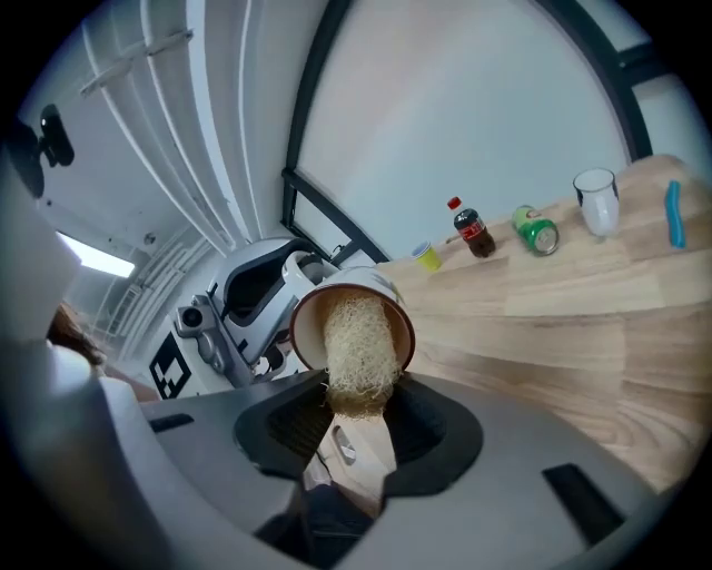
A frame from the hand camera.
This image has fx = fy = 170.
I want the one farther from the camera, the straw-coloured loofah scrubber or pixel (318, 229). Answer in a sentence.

Looking at the straw-coloured loofah scrubber and pixel (318, 229), the one further back is pixel (318, 229).

